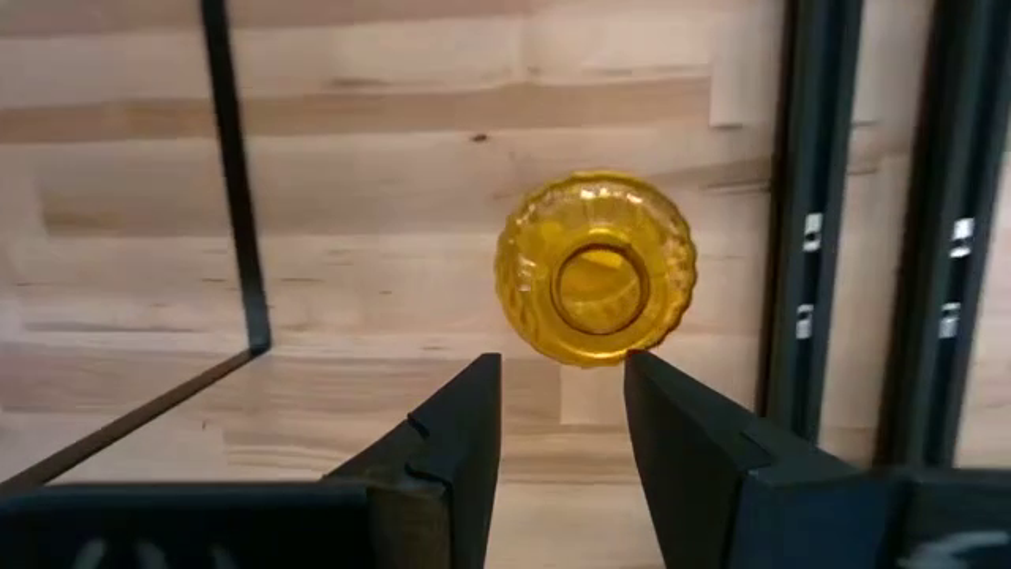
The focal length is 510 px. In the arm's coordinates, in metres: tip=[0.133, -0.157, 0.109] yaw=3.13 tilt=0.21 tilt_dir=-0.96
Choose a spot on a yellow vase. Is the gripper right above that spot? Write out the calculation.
Yellow vase: at (594, 260)
Spot straight below the gripper: (568, 334)
Gap right in the image ≈ 0.006 m
Gap up in the image ≈ 0.020 m
Image right, in the arm's axes = (cos(yaw), sin(yaw)) = (cos(3.13), sin(3.13)) = (-1.000, 0.012)
Image up, in the arm's axes = (-sin(yaw), cos(yaw)) = (-0.012, -1.000)
Move = gap right * image right + gap up * image up = 0.006 * (-1.000, 0.012) + 0.020 * (-0.012, -1.000) = (-0.006, -0.020) m
New position = tip + move = (0.133, -0.157) + (-0.006, -0.020) = (0.127, -0.177) m
Distance to move = sqrt((-0.006)^2 + (-0.020)^2) = 0.021 m
Lined up (within 0.02 m)? 0.021 >= 0.02, so no
